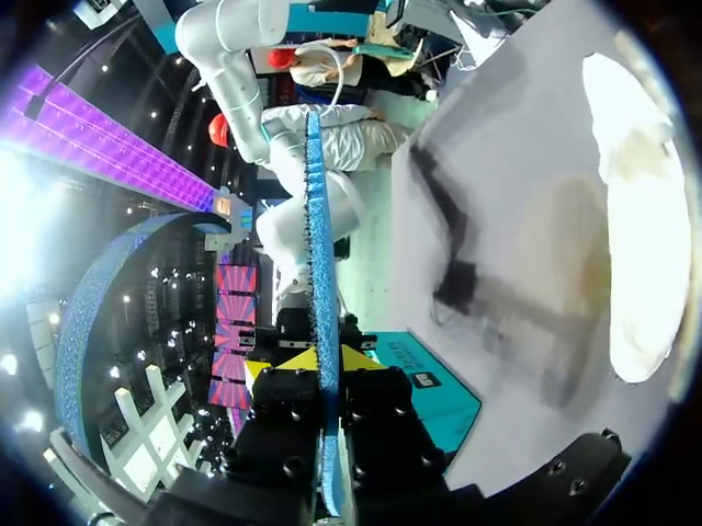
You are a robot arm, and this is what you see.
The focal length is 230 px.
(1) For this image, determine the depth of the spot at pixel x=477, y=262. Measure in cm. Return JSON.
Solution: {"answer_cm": 36.8}
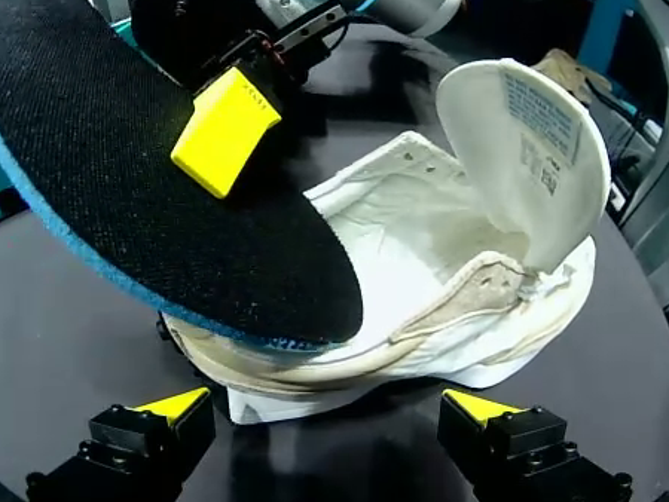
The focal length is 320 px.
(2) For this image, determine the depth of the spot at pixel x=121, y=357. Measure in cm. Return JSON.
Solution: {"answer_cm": 17.6}
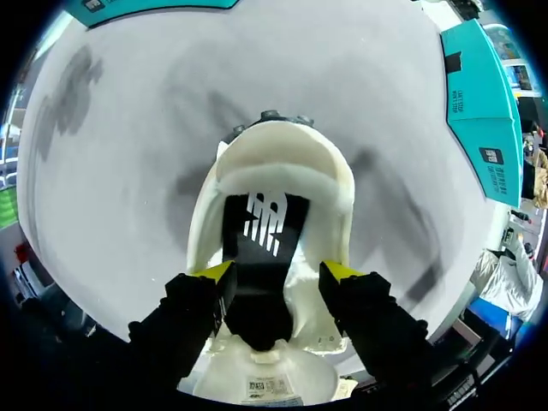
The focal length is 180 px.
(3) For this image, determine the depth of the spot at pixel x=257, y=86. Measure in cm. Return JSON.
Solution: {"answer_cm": 15.0}
